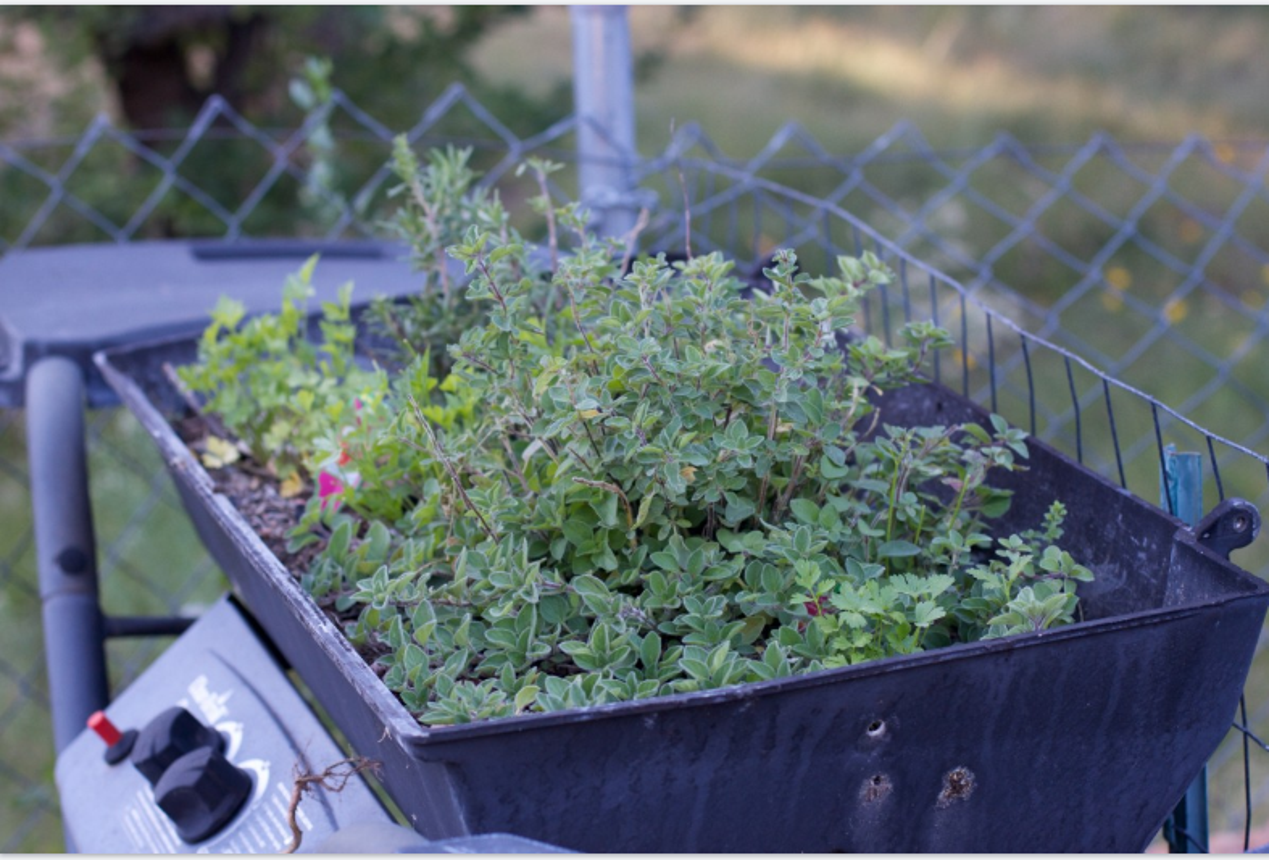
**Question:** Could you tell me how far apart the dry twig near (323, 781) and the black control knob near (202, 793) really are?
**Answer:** about 8.6 centimetres

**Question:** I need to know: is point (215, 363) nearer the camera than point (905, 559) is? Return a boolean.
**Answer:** false

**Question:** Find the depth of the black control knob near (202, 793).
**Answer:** about 96.9 centimetres

